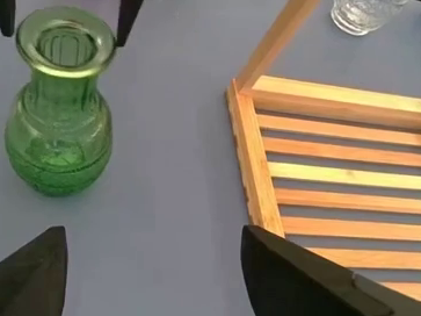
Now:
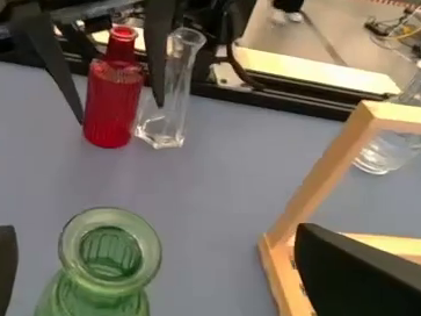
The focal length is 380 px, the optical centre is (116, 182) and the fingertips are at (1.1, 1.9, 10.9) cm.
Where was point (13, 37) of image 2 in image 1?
out of view
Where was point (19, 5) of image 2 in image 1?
out of view
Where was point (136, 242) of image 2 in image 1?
[91, 37]
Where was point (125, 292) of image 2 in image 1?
[84, 79]
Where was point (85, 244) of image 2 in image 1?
[45, 43]
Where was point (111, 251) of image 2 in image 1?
[69, 50]
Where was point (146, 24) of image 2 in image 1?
out of view
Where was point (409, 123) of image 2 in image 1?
out of view
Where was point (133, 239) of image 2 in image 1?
[89, 35]
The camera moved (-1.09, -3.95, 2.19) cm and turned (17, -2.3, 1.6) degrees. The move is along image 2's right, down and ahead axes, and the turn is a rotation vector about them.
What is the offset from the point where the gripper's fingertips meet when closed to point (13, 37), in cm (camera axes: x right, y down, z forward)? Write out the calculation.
In image 1: out of view, so can't triangulate
Depth by eye ≈ 26.2 cm
Right of the camera = (x - centre x) × depth / focal length = (13 - 116) × 26.2 / 380 = -7.1 cm
Down from the camera = (y - centre y) × depth / focal length = (37 - 182) × 26.2 / 380 = -10.0 cm
Offset = (right, down, depth) - fingertips = (-7.1, -10.0, 26.2) - (1.1, 1.9, 10.9) = (-8.2, -11.9, 15.3) cm
Between the fingers? no
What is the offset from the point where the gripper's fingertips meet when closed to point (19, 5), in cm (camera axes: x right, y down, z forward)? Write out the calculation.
In image 1: out of view, so can't triangulate
Depth by eye ≈ 25.1 cm
Right of the camera = (x - centre x) × depth / focal length = (19 - 116) × 25.1 / 380 = -6.4 cm
Down from the camera = (y - centre y) × depth / focal length = (5 - 182) × 25.1 / 380 = -11.7 cm
Offset = (right, down, depth) - fingertips = (-6.4, -11.7, 25.1) - (1.1, 1.9, 10.9) = (-7.5, -13.6, 14.2) cm
Between the fingers? no
